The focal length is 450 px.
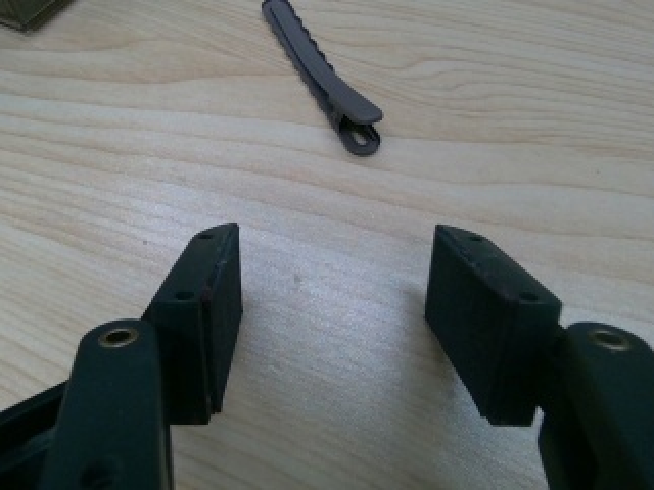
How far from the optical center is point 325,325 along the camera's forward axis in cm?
10.8

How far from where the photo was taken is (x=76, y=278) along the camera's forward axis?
0.361 ft

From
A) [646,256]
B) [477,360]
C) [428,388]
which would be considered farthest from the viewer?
[646,256]

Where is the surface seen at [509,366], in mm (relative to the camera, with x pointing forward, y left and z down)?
(71, -28, 19)

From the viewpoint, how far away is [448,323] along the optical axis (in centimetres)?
8.8

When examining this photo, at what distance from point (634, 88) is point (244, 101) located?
0.435 feet

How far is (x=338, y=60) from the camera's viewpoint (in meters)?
0.156

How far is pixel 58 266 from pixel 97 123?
51 mm

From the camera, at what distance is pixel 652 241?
0.126m

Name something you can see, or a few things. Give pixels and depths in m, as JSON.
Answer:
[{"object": "slim wavy-edged clip", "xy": [323, 78], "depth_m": 0.144}]

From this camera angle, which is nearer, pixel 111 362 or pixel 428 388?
pixel 111 362

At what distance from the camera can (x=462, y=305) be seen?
0.082 meters

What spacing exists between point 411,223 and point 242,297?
5.0 centimetres

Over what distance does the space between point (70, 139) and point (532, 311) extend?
5.28 inches

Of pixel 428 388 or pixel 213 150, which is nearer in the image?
pixel 428 388

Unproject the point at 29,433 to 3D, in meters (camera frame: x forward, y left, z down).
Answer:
(0.058, 0.041, 0.026)

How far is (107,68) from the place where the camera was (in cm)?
14.9

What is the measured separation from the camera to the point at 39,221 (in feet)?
0.385
